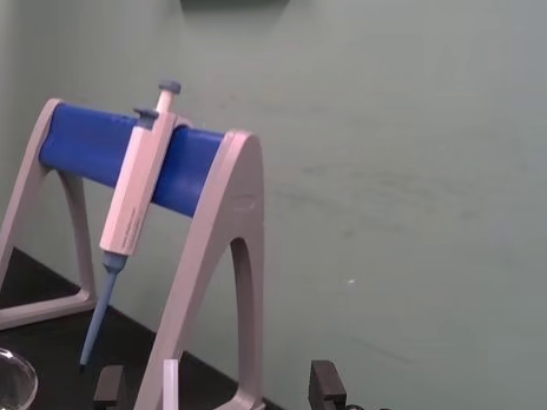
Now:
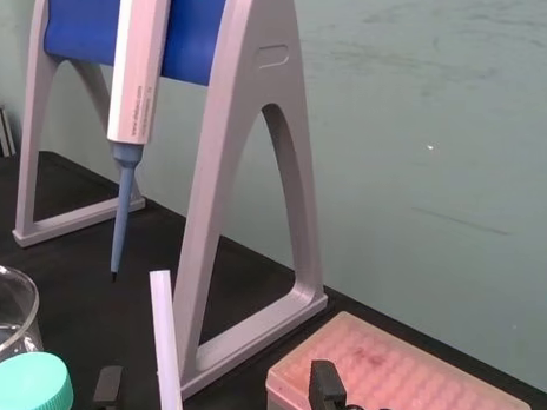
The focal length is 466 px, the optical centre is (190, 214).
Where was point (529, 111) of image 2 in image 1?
[428, 261]
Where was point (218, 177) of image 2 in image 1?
[193, 291]
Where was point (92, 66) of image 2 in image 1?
[75, 178]
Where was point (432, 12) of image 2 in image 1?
[355, 173]
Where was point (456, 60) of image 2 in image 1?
[373, 213]
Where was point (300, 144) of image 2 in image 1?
[256, 270]
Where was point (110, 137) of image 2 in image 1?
[102, 245]
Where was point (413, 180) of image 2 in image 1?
[336, 308]
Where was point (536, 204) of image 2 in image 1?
[434, 339]
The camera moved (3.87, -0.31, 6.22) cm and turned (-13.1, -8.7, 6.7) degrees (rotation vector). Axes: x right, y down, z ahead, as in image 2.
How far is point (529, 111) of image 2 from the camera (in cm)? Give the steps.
Match in image 1: (428, 261)
Lens distortion: small
Without the rotation = (428, 261) rotated by (13.1, 8.7, -6.7) degrees = (527, 118)
Shift in y = 118 - 111 = 7 px, too small to triangulate
Depth by eye ≈ 50.5 cm
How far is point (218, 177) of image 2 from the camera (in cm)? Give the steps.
Match in image 1: (193, 291)
Lens distortion: small
Without the rotation = (193, 291) rotated by (13.1, 8.7, -6.7) degrees = (267, 179)
Shift in x = 267 - 218 = 49 px
Pixels from centre = 267 - 190 = 77 px
Depth = (focal length × move right - pixels from centre × move ahead) / shift = (466 × 3.87 - 77 × 6.22) / 49 = (1803.42 - 478.94) / 49 = 1324.48 / 49 = 27.0 cm
